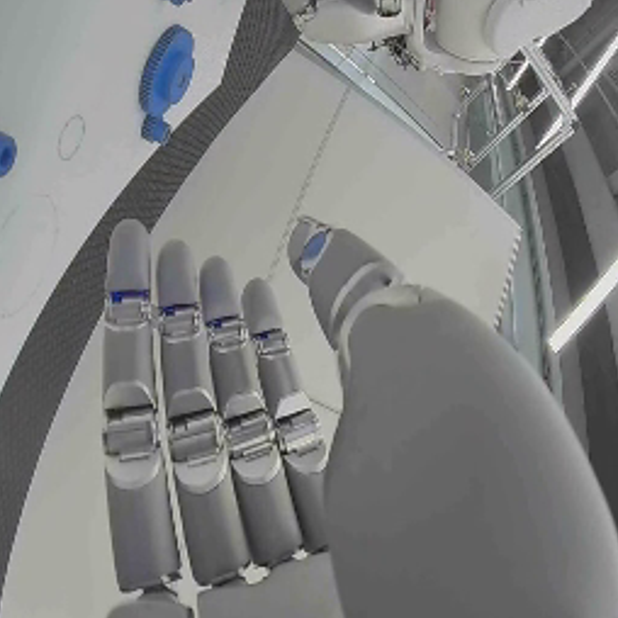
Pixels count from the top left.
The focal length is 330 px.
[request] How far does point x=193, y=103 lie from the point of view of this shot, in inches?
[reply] The camera is 13.5 in from point x=193, y=103.
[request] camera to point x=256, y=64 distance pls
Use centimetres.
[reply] Depth: 50.6 cm.
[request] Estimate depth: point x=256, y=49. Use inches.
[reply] I'd estimate 18.1 in.
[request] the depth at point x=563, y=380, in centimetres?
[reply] The camera is 185.2 cm from point x=563, y=380.
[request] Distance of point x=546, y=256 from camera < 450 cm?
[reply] Yes
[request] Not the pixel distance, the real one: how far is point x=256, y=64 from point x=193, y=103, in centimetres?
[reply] Around 21.9 cm.
